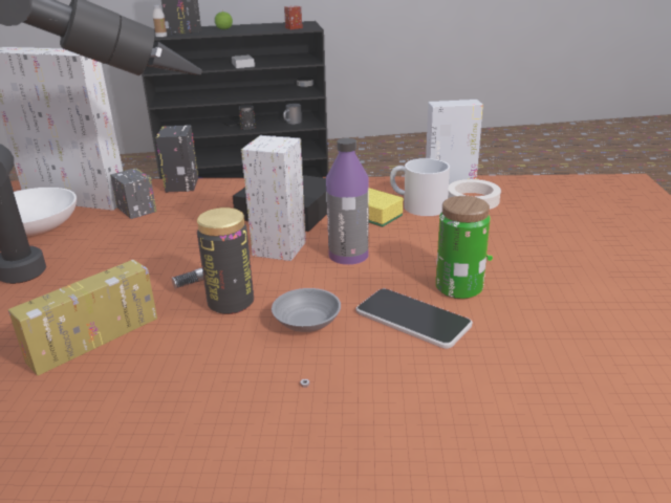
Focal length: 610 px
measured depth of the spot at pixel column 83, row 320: 79.9 centimetres
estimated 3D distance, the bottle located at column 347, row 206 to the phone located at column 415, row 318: 21.5 centimetres
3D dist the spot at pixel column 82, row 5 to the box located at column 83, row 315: 41.1 centimetres
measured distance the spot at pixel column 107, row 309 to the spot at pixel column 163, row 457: 25.0 centimetres
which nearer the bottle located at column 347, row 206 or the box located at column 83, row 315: the box
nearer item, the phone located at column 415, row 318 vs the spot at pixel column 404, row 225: the phone located at column 415, row 318
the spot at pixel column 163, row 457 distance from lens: 65.2 centimetres
